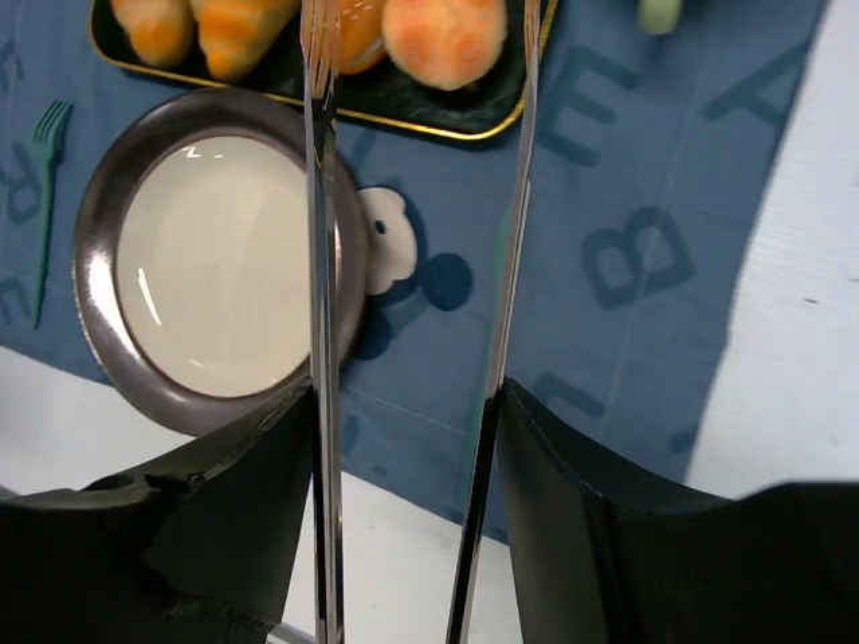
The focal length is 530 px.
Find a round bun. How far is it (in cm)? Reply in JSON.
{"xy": [446, 43], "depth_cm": 27.5}
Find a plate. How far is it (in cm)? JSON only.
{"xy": [192, 269], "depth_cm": 36.2}
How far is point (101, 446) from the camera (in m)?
0.407
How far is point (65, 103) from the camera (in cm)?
39.3
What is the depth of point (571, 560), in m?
0.071
